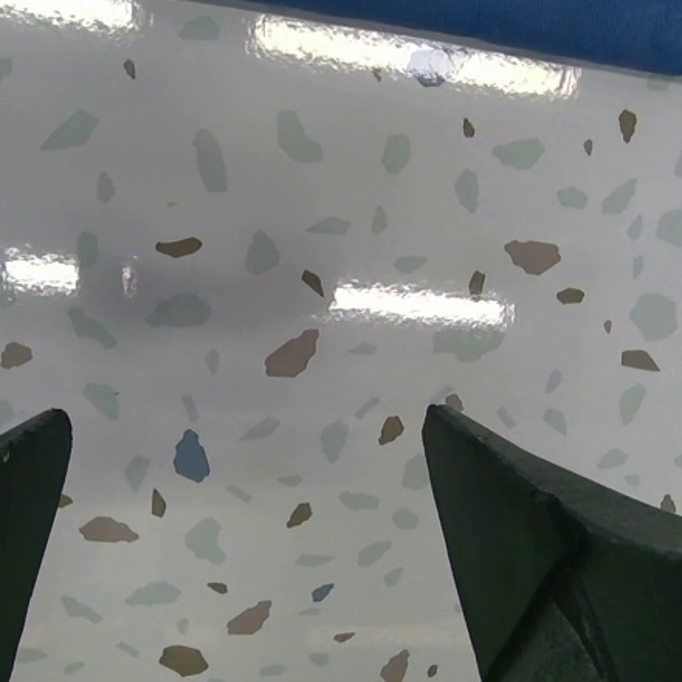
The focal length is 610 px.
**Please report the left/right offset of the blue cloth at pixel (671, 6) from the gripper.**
12.3 cm right

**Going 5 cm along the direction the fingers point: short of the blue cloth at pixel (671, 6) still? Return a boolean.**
true

